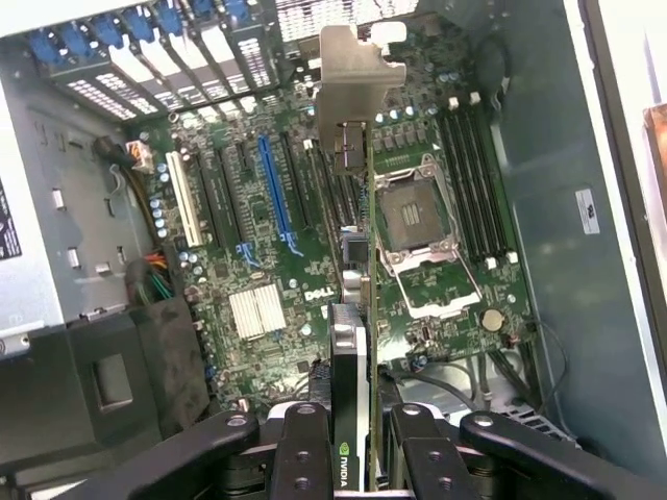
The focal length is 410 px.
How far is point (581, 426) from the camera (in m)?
0.35
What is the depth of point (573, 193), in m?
0.28
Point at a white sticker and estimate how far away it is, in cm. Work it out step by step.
Position in the image: (585, 197)
Endpoints: (583, 189), (592, 233)
Apparent size = sqrt((592 - 583)^2 + (233 - 189)^2) = 45 px
Real size: about 3.0 cm
Depth = focal length * real size / apparent size = 410 * 3.0 / 45 = 27.3 cm
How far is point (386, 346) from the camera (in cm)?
38.3
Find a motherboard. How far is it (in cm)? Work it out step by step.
Position in the image: (253, 208)
Endpoints: (168, 259), (499, 172)
Apparent size = sqrt((499 - 168)^2 + (259 - 172)^2) = 342 px
Real size: about 31.2 cm
Depth = focal length * real size / apparent size = 410 * 31.2 / 342 = 37.4 cm
